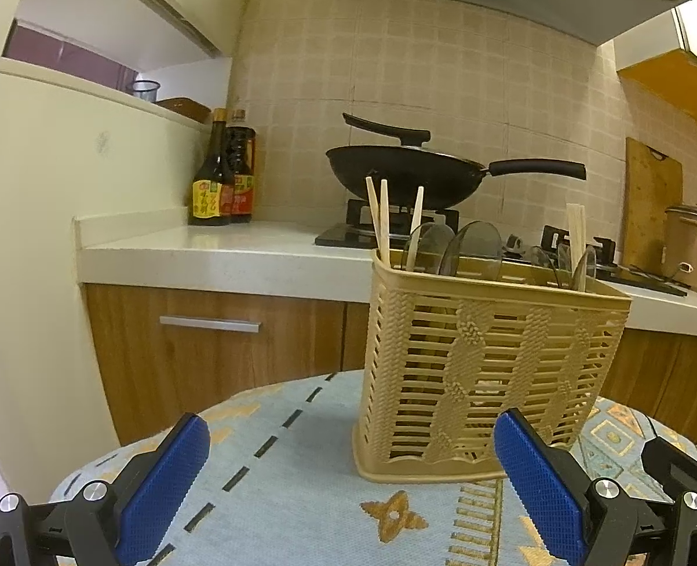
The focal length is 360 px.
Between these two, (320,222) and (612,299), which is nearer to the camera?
(612,299)

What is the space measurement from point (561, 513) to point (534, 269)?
0.223 meters

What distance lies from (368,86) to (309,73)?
6.84 inches

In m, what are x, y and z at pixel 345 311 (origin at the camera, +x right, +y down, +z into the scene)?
(-0.003, 0.034, 0.426)

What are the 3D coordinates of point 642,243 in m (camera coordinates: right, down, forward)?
(0.990, -0.165, 0.898)

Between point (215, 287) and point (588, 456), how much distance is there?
1.448ft

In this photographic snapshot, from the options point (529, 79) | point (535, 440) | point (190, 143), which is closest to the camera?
point (535, 440)

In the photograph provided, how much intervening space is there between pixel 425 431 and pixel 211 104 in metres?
1.026

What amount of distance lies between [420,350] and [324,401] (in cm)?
15.2

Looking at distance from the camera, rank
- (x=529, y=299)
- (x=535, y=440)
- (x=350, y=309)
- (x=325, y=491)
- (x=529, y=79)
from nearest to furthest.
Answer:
(x=535, y=440) → (x=529, y=299) → (x=325, y=491) → (x=350, y=309) → (x=529, y=79)

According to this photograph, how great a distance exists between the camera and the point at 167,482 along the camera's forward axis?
0.071 meters

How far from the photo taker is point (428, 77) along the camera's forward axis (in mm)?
891

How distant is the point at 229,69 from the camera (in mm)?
869

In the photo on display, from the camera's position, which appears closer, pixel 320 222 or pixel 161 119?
pixel 161 119

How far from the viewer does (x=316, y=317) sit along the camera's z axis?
0.428m

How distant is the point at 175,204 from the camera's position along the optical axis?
0.717m

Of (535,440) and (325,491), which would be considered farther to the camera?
(325,491)

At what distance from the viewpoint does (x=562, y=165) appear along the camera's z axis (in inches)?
19.06

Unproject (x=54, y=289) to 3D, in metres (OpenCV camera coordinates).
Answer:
(-0.404, -0.002, 0.366)

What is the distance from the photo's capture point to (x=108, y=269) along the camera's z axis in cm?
41.6

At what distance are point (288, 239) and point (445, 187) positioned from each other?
0.949 ft

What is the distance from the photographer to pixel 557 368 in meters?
0.201

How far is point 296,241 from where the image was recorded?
52.6 cm
